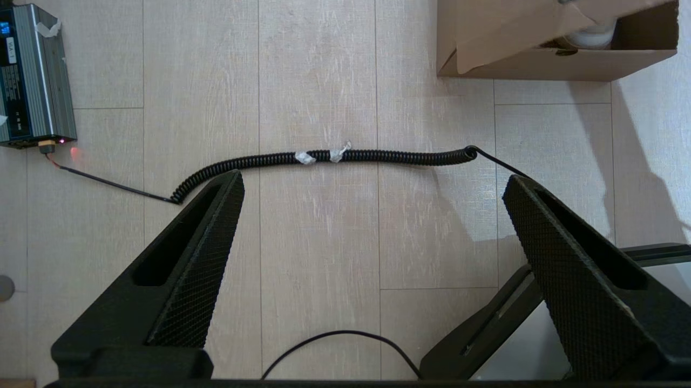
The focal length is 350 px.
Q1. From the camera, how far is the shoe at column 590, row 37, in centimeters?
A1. 55.4cm

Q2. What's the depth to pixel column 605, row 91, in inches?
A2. 24.5in

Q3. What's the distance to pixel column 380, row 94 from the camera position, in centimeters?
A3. 63.1cm

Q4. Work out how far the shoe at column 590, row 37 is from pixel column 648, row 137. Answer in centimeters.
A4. 22.2cm

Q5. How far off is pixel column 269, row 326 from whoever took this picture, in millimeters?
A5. 623mm

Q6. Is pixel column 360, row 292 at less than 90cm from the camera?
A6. yes

